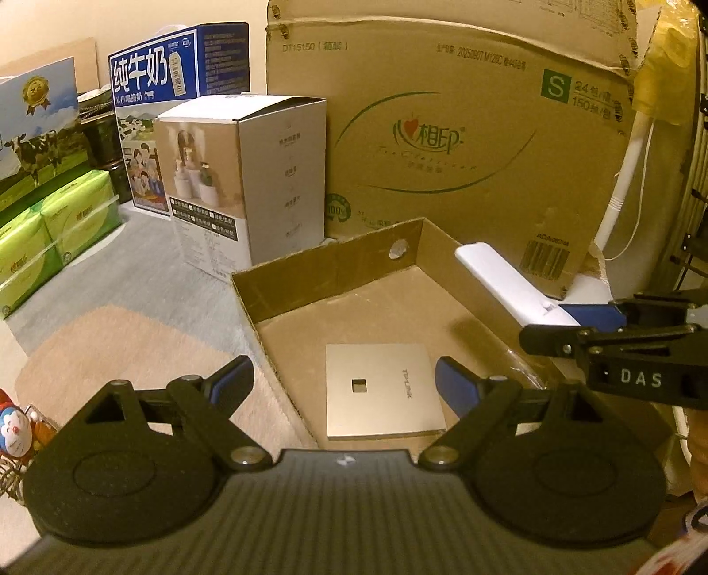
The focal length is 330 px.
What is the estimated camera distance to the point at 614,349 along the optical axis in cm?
11.0

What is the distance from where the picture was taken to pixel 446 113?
0.28 metres

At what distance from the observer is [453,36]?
0.23 m

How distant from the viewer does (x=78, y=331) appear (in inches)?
10.73

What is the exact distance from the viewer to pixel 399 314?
1.053ft

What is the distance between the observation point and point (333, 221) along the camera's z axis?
41.4 centimetres

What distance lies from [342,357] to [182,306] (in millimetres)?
179

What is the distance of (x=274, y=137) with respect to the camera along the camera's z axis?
26.7 centimetres

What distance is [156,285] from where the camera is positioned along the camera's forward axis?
33.8cm

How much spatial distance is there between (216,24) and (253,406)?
40.3 centimetres

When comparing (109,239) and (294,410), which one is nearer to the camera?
(294,410)

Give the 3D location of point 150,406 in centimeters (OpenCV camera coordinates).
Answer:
(-5.7, 3.7, 8.0)

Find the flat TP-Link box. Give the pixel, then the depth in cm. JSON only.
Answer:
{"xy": [381, 389], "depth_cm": 24.5}

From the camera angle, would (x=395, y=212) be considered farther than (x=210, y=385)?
Yes

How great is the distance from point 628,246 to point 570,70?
69.9 cm

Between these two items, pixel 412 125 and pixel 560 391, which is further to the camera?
pixel 412 125

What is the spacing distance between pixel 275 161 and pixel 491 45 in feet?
0.76

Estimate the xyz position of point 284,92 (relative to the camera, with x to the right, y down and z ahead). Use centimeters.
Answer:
(-7.0, -21.7, 33.4)
